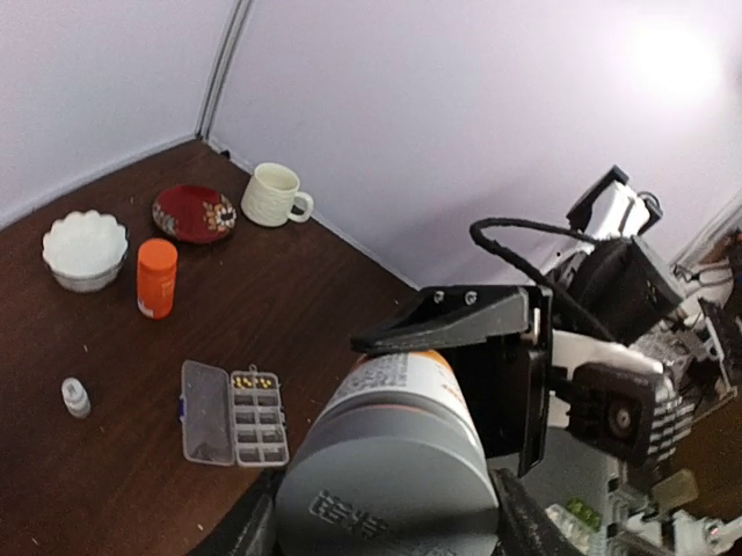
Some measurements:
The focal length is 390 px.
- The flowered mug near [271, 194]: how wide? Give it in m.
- 0.133 m
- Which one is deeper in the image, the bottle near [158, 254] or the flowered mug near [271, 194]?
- the flowered mug
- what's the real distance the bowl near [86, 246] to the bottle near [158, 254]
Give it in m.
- 0.180 m
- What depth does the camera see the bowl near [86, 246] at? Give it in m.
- 0.477 m
